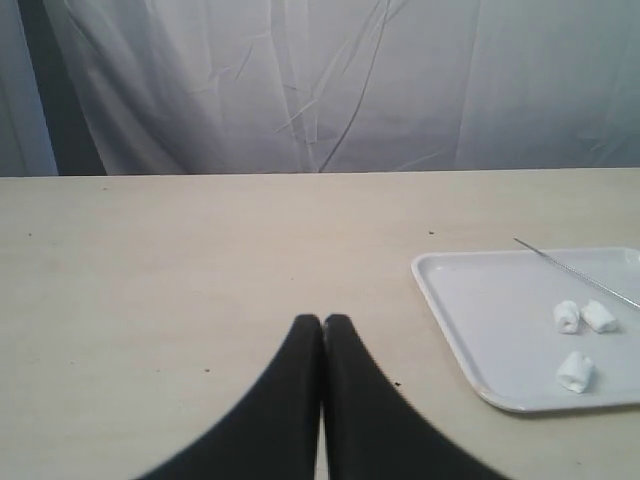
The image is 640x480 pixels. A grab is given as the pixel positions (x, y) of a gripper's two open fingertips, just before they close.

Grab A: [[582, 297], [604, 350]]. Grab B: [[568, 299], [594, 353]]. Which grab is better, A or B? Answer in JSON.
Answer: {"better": "A", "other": "slips"}

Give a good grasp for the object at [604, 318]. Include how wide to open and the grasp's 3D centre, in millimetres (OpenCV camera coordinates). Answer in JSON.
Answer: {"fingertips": [[581, 299], [607, 347]], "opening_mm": 62, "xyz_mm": [233, 88, 421]}

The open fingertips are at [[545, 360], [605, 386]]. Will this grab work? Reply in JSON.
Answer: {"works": true}

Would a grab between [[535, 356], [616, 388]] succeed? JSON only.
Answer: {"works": true}

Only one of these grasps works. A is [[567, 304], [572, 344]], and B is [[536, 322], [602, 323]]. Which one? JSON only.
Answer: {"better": "A", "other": "blocked"}

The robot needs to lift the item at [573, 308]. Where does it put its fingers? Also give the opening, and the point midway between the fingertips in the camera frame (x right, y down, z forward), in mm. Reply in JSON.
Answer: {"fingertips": [[558, 299], [577, 348]], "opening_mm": 65, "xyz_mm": [210, 88, 420]}

